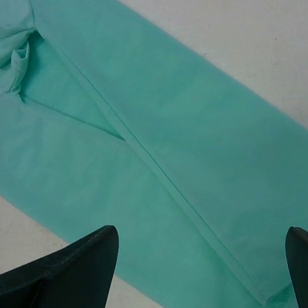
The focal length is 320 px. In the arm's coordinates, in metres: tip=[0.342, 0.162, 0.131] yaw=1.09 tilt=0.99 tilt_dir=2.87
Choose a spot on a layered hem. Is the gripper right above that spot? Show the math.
Layered hem: pixel (197, 220)
Going straight down, the gripper lands at: (242, 224)
Error right in the image ≈ -0.040 m
Error up in the image ≈ 0.004 m
Image right, in the arm's axes = (cos(yaw), sin(yaw)) = (cos(1.09), sin(1.09)) = (0.462, 0.887)
Image up, in the arm's axes = (-sin(yaw), cos(yaw)) = (-0.887, 0.462)
Move = error right × image right + error up × image up = -0.040 × (0.462, 0.887) + 0.004 × (-0.887, 0.462) = (-0.022, -0.034) m
Target = tip + move = (0.342, 0.162) + (-0.022, -0.034) = (0.320, 0.128) m
Length of the move = √((-0.022)² + (-0.034)²) = 0.040 m
Lined up (within 0.02 m)? 0.040 ≥ 0.02, so no
